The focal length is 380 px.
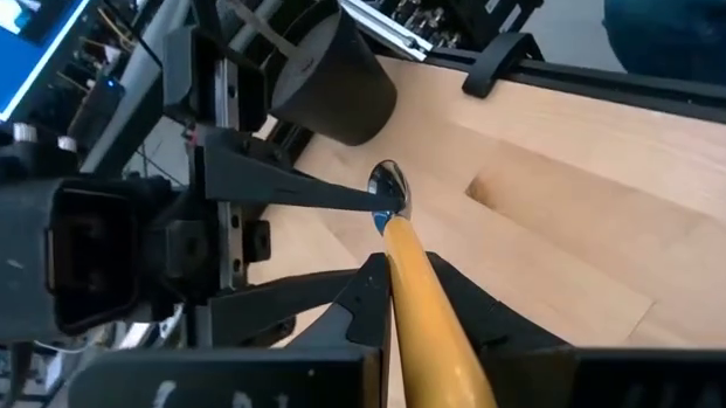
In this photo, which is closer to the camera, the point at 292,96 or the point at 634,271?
the point at 634,271

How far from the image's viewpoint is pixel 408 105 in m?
0.352

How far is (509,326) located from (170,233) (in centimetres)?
13.2

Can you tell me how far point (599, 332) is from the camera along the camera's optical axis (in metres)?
0.177

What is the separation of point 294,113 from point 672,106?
0.849 feet

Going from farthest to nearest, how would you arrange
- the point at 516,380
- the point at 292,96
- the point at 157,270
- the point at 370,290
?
1. the point at 292,96
2. the point at 157,270
3. the point at 370,290
4. the point at 516,380

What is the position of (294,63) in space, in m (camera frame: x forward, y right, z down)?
(0.344, -0.062, -0.127)

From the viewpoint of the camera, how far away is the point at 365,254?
0.313 m

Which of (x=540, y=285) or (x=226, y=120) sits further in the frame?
(x=540, y=285)

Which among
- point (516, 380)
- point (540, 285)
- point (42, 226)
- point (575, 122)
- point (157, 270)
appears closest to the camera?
point (516, 380)

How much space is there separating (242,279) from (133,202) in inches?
2.11

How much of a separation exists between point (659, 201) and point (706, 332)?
0.062 m

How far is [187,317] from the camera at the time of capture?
15.0 cm

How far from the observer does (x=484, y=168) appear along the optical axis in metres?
0.263

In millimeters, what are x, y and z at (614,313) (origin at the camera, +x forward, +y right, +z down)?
(176, 120, 52)

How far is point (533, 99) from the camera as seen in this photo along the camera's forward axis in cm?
25.8

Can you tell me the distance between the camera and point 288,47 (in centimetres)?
35.1

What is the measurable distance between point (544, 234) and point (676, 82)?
0.345ft

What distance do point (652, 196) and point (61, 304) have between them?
250mm

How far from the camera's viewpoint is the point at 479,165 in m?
0.268

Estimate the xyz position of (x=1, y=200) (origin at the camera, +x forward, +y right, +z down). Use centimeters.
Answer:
(11.2, -10.7, -0.1)

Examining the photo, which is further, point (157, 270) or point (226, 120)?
point (226, 120)

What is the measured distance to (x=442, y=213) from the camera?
0.274 metres
